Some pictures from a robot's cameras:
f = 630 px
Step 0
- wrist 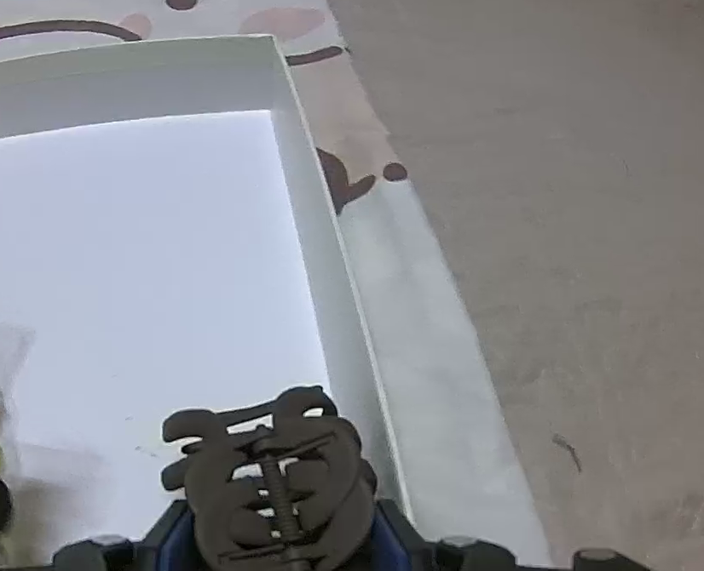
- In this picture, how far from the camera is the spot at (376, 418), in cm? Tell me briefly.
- Roughly 19.4 cm from the viewpoint.
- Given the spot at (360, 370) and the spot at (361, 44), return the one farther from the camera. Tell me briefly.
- The spot at (361, 44), I'd say.
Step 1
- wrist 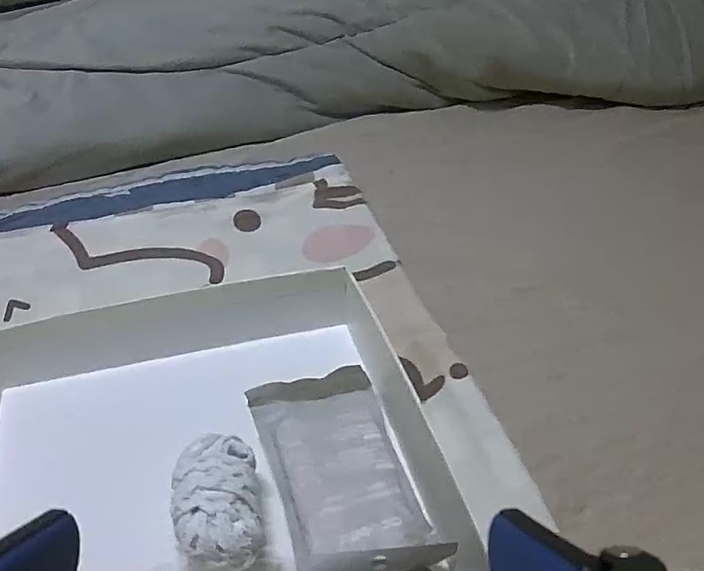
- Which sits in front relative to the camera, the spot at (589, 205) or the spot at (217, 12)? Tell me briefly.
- The spot at (589, 205), by the look of it.
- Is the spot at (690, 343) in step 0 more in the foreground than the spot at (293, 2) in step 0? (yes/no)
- Yes.
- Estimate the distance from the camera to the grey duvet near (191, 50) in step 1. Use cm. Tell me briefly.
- 72.8 cm or so.
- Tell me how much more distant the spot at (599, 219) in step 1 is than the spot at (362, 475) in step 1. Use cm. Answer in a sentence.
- The spot at (599, 219) in step 1 is farther by 28.0 cm.
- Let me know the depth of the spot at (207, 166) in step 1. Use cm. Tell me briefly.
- About 69.0 cm from the camera.
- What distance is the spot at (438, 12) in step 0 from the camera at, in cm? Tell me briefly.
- Estimated at 51.6 cm.
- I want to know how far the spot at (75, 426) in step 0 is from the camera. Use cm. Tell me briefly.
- About 22.3 cm from the camera.
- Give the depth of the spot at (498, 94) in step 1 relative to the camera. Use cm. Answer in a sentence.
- Its depth is about 84.7 cm.
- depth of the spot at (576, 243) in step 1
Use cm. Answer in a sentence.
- The spot at (576, 243) in step 1 sits about 58.1 cm away.
